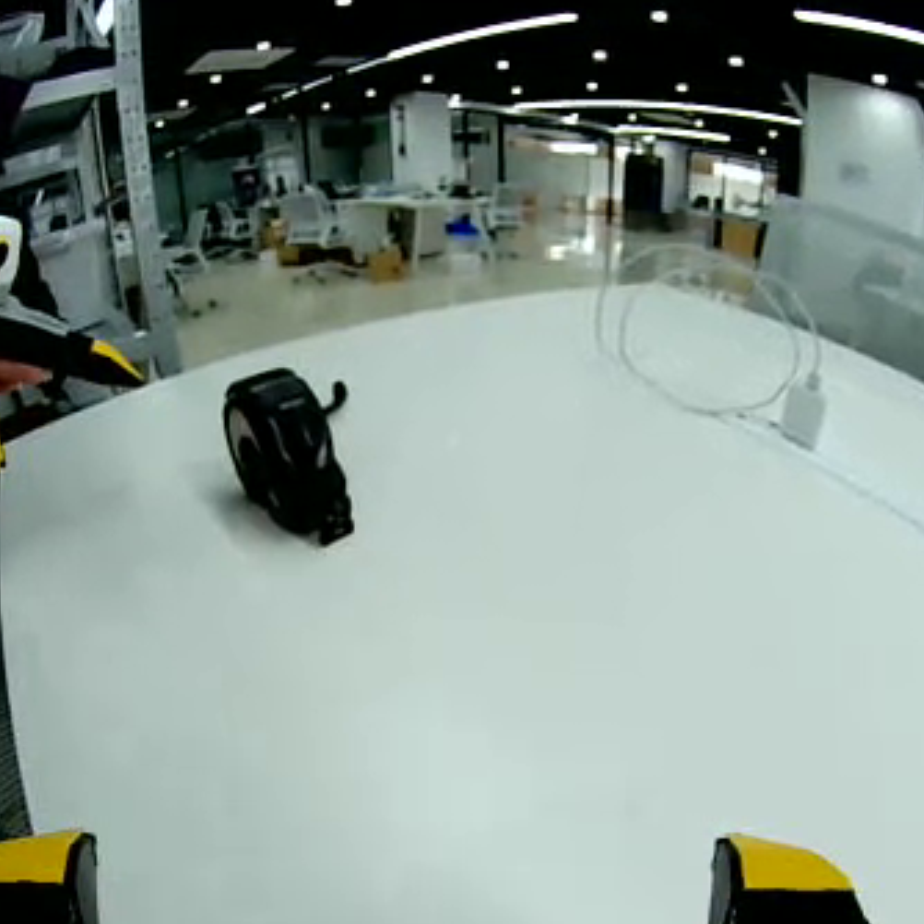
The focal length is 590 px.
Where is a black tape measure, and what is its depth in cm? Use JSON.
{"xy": [278, 430], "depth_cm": 31.5}
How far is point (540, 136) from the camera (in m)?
4.636
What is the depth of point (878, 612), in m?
0.264
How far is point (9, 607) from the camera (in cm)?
29.6
